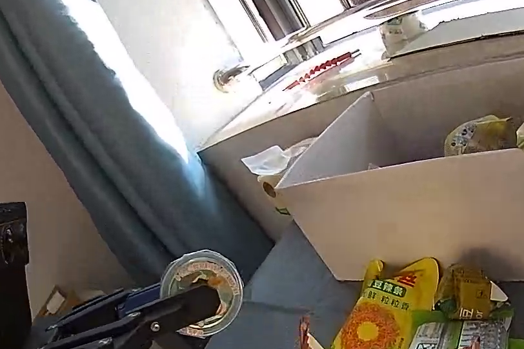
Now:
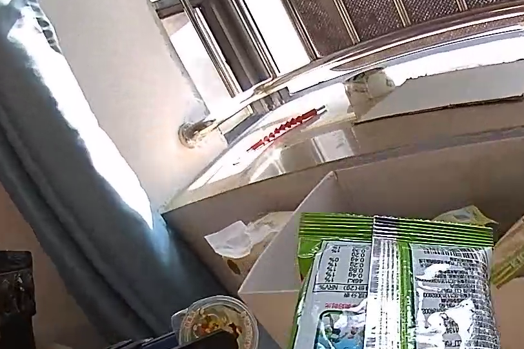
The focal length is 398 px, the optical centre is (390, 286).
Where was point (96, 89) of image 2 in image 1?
[131, 37]
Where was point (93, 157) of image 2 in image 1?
[130, 96]
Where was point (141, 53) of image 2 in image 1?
[175, 5]
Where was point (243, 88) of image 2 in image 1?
[277, 37]
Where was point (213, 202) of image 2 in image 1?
[249, 136]
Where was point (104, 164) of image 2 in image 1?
[141, 103]
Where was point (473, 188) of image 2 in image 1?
[504, 101]
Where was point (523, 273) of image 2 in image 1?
out of view
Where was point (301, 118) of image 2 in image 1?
[336, 60]
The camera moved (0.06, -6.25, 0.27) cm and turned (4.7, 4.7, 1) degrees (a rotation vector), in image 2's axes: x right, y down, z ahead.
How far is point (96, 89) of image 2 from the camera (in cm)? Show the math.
Same point in image 1: (131, 37)
Lens distortion: too large to triangulate
Estimated depth ≈ 54.8 cm
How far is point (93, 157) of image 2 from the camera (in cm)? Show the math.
Same point in image 1: (130, 96)
Lens distortion: too large to triangulate
Estimated depth ≈ 49.9 cm
